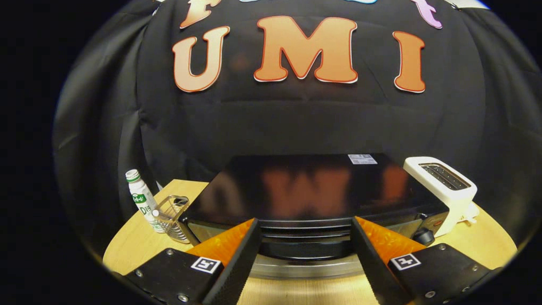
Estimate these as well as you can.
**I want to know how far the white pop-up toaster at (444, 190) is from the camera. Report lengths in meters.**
0.192 meters

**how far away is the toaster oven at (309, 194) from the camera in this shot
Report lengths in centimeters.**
19.0 centimeters

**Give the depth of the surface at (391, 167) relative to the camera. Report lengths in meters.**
0.231 meters

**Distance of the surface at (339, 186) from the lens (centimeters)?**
19.9 centimeters

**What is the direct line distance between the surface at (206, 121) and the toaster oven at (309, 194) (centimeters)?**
58.3 centimeters

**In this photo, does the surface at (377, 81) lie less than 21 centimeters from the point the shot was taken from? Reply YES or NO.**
NO

